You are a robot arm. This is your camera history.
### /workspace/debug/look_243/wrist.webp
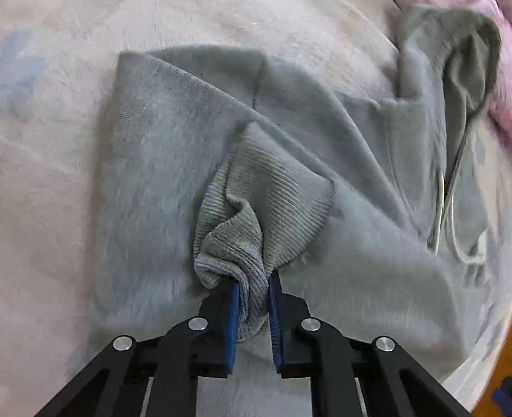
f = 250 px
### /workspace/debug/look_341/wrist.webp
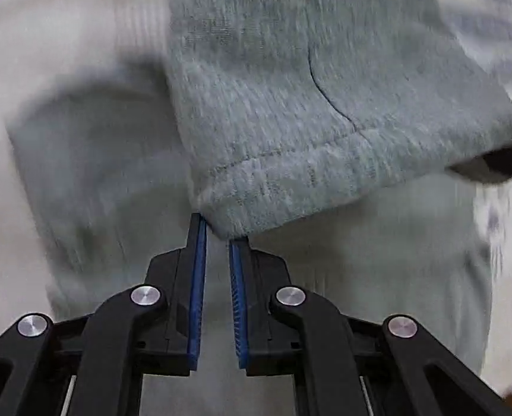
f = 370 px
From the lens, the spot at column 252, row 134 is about 108 millimeters away.
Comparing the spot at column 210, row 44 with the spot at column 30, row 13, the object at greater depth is the spot at column 30, row 13.
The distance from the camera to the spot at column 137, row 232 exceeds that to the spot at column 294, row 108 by 192 millimeters.
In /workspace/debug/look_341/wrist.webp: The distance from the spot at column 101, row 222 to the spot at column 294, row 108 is 239 millimeters.
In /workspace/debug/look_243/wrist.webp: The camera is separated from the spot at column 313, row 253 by 122 millimeters.
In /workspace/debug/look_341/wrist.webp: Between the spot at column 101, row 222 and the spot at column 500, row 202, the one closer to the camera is the spot at column 101, row 222.
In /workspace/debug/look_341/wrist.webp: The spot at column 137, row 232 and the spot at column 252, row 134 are 224 millimeters apart.
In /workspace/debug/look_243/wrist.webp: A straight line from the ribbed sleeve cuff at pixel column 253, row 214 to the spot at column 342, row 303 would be 73 millimeters long.
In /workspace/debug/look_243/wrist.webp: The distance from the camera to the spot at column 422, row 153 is 160 millimeters.
